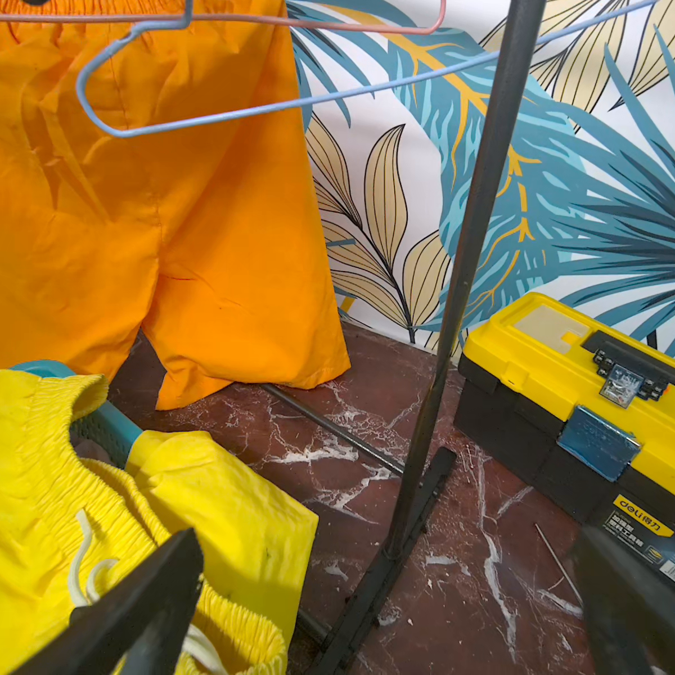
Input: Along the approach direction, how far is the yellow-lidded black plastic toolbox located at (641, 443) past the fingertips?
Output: 0.230 m
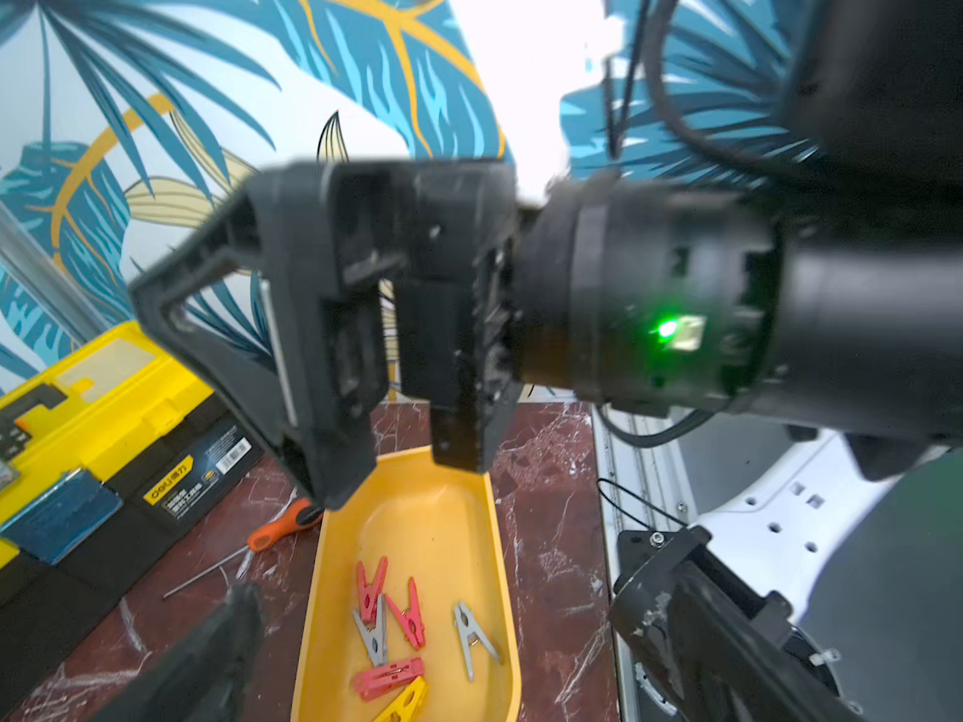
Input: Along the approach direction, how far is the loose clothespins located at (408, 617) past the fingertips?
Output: 0.170 m
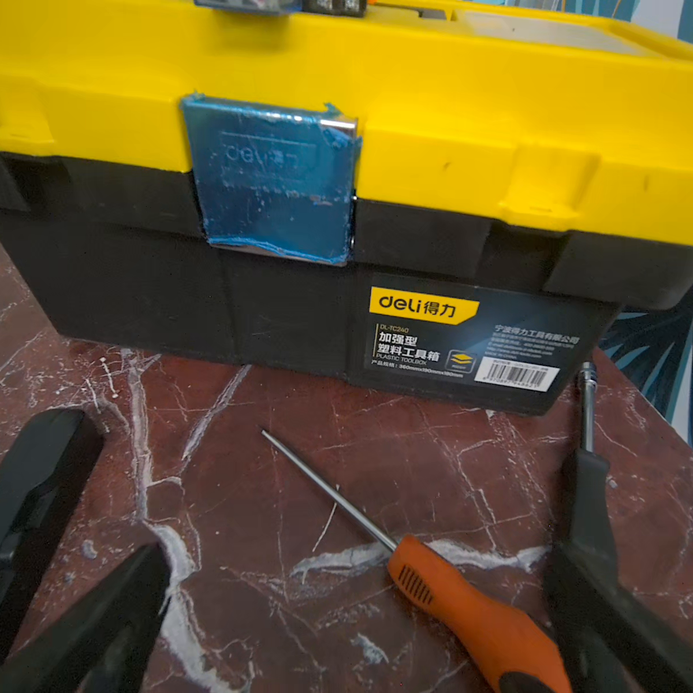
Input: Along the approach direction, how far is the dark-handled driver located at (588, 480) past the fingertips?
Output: 0.090 m
